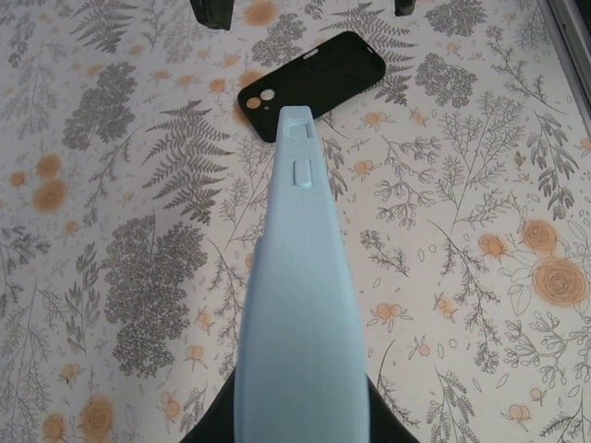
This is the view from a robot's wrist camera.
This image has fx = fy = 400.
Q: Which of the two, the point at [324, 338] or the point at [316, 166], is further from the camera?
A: the point at [316, 166]
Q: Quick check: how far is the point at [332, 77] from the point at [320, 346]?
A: 0.409 m
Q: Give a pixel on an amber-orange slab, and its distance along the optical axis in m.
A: This image doesn't seem to have an amber-orange slab in it.
